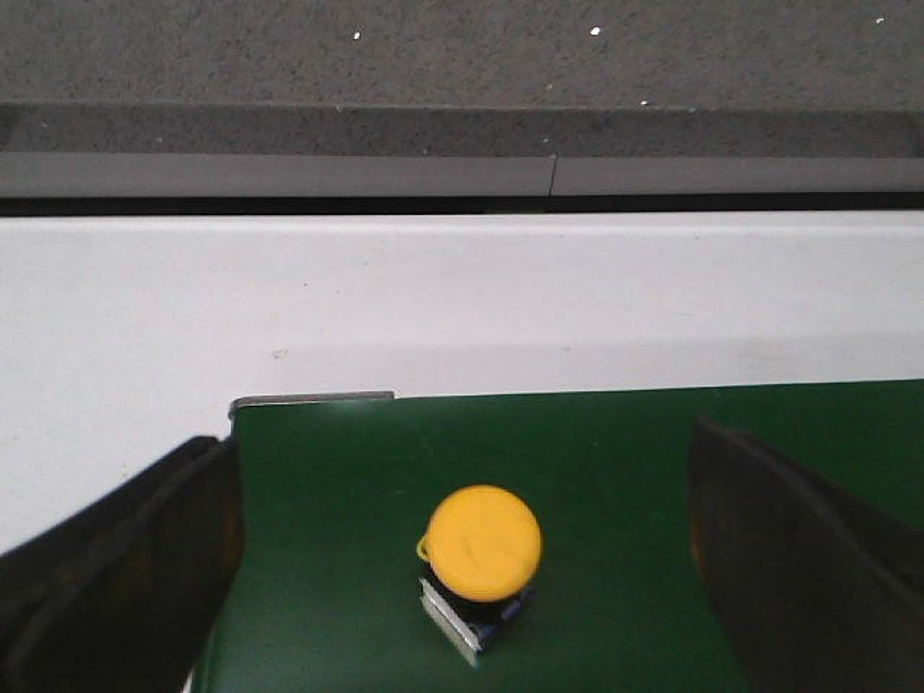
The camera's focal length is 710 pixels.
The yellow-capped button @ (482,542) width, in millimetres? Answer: ~41 millimetres.
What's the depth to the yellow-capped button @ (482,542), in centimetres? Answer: ~24.8 centimetres.
